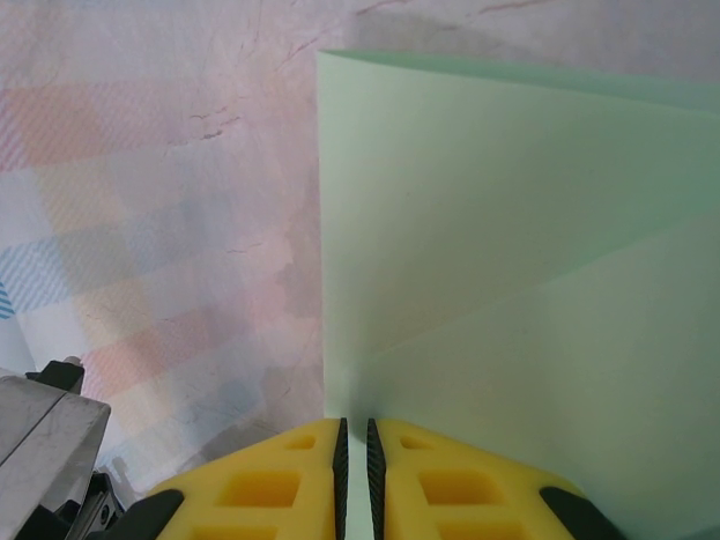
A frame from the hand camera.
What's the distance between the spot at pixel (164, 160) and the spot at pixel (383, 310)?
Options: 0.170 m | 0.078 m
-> 0.078 m
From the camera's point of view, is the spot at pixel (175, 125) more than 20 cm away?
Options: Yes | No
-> No
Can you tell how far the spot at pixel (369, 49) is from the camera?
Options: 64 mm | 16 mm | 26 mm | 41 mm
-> 64 mm
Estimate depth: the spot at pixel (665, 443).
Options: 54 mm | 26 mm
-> 54 mm
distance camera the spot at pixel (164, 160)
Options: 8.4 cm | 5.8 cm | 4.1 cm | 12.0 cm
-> 12.0 cm
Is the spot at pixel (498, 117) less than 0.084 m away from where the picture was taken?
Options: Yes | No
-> Yes
